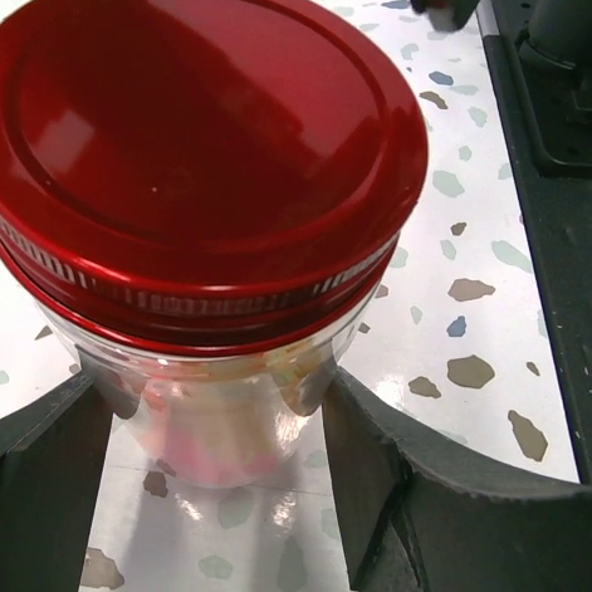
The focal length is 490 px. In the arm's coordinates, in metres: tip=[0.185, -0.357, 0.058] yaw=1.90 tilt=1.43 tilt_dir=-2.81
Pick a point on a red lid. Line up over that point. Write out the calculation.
Red lid: at (199, 161)
Going straight down, the gripper lands at: (217, 375)
Gap right in the image: about 0.008 m, after correcting for the viewing angle (in raw pixels, the point is left of the landing spot)
Gap up in the image: about -0.014 m, after correcting for the viewing angle (in raw pixels, the point is above the landing spot)
Image right, in the arm's axes = (cos(yaw), sin(yaw)) = (cos(1.90), sin(1.90)) = (-0.323, 0.946)
Image up, in the arm's axes = (-sin(yaw), cos(yaw)) = (-0.946, -0.323)
Move = gap right * image right + gap up * image up = 0.008 * (-0.323, 0.946) + (-0.014) * (-0.946, -0.323) = (0.011, 0.012) m
New position = tip + move = (0.185, -0.357) + (0.011, 0.012) = (0.196, -0.345) m
Length of the move = sqrt(0.011^2 + 0.012^2) = 0.016 m
Lined up already (within 0.02 m)? 0.016 < 0.02, so yes
